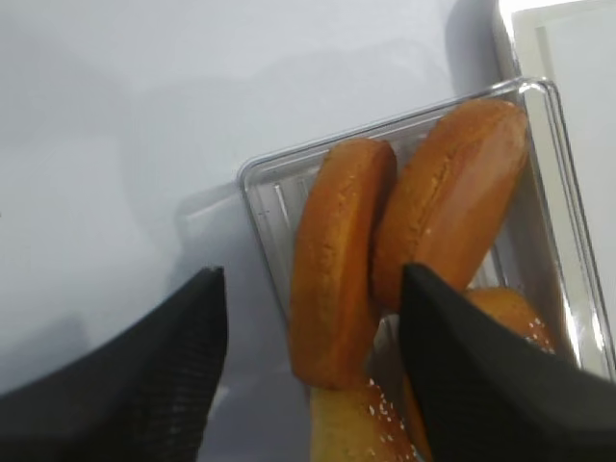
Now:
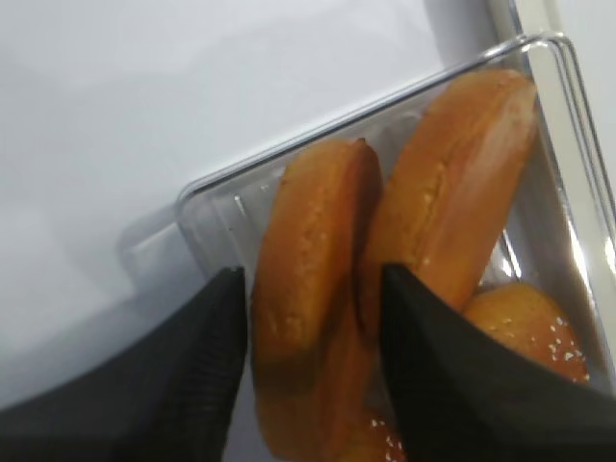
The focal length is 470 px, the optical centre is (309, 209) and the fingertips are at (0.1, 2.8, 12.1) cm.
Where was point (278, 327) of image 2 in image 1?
[315, 255]
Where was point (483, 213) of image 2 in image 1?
[478, 212]
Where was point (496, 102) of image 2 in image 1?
[493, 119]
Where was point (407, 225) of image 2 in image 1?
[416, 200]
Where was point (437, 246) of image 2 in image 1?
[439, 222]
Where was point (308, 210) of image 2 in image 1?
[345, 176]
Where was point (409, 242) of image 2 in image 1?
[416, 212]
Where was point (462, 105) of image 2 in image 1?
[466, 118]
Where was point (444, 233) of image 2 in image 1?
[445, 213]
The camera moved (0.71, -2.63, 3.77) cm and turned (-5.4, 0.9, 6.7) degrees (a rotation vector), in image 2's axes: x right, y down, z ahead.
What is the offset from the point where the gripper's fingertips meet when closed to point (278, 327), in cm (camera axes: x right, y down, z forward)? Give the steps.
Same point in image 1: (315, 255)
Lens distortion: small
Corrected for the turn = (315, 255) rotated by (5.4, -0.9, -6.7) degrees = (310, 210)
Parallax in y = 210 - 327 = -117 px
Pixels from centre = 210 - 209 = 1 px
Depth = (focal length · move down - pixels from centre · move ahead) / parallax = (470 · (-2.63) - 1 · 3.77) / (-117) = (-1236.1 - 3.77) / (-117) = -1239.87 / (-117) = 10.6 cm
Right of the camera = (x - centre x) · depth / focal length = (278 - 309) · 10.6 / 470 = -0.7 cm
Down from the camera = (y - centre y) · depth / focal length = (327 - 209) · 10.6 / 470 = 2.7 cm
Offset = (right, down, depth) - fingertips = (-0.7, 2.7, 10.6) - (0.1, 2.8, 12.1) = (-0.8, -0.1, -1.5) cm
Between the fingers? yes
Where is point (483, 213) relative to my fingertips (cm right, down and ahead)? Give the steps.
Same point in image 1: (478, 212)
Lens distortion: small
Corrected for the turn = (478, 212) rotated by (5.4, -0.9, -6.7) degrees = (467, 148)
Parallax in y = 148 - 213 = -65 px
Pixels from centre = 148 - 209 = -61 px
Depth = (focal length · move down - pixels from centre · move ahead) / parallax = (470 · (-2.63) - (-61) · 3.77) / (-65) = (-1236.1 - (-229.97)) / (-65) = -1006.13 / (-65) = 15.5 cm
Right of the camera = (x - centre x) · depth / focal length = (483 - 309) · 15.5 / 470 = 5.7 cm
Down from the camera = (y - centre y) · depth / focal length = (213 - 209) · 15.5 / 470 = 0.1 cm
Offset = (right, down, depth) - fingertips = (5.7, 0.1, 15.5) - (0.1, 2.8, 12.1) = (5.6, -2.7, 3.4) cm
Between the fingers? no
